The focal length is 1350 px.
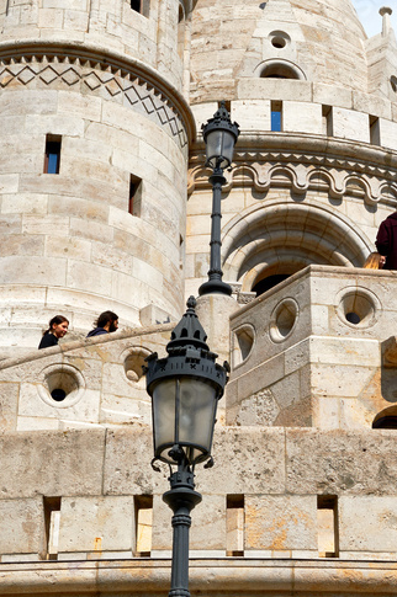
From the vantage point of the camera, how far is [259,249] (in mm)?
23465

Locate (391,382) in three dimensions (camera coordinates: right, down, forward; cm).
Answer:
(187, 81, 1307)

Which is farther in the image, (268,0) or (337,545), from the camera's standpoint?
(268,0)

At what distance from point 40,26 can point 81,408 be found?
25.7ft

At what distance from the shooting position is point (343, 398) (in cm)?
1293

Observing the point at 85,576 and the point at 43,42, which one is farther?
the point at 43,42

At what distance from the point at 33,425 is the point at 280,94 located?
1155cm

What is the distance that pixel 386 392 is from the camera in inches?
513

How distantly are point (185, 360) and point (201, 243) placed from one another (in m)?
14.5

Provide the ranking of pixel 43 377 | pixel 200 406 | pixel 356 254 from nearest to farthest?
pixel 200 406 → pixel 43 377 → pixel 356 254

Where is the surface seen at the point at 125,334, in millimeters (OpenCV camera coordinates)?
(-832, 403, 15386)

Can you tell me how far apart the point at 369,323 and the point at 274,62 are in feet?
43.1

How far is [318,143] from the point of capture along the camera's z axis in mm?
23502

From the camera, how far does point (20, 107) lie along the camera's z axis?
19753mm

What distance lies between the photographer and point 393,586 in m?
10.1

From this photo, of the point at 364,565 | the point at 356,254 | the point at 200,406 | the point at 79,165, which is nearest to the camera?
the point at 200,406

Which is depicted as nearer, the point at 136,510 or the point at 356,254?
the point at 136,510

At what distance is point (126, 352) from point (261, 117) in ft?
31.4

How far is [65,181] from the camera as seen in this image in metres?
19.2

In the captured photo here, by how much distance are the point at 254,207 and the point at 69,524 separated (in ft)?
43.9

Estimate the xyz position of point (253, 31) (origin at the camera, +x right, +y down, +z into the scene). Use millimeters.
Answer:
(1086, -5319, 26501)

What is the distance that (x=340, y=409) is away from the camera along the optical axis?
506 inches

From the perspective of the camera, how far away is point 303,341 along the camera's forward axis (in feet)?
43.6
